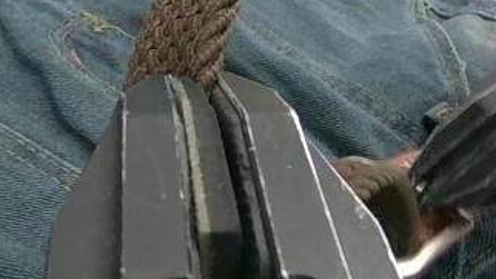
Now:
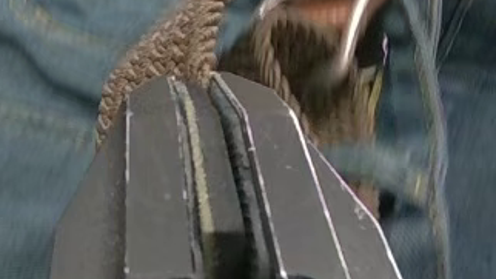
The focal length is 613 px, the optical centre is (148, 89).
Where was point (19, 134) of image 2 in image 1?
[8, 157]
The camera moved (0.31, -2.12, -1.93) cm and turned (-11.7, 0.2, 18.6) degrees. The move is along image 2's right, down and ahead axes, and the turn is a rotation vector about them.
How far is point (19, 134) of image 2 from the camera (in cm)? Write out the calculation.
Match in image 1: (8, 157)
Lens distortion: small
With the camera's turn undone = (8, 157) rotated by (11.7, -0.2, -18.6) degrees = (16, 75)
Parallax in y = 75 − 134 = -59 px
Pixels from centre = 75 − 89 = -14 px
Depth = (focal length × move down − pixels from centre × move ahead) ÷ parallax = (613 × (-2.12) − (-14) × (-1.93)) ÷ (-59) = (-1299.56 − 27.02) ÷ (-59) = -1326.58 ÷ (-59) = 22.5 cm
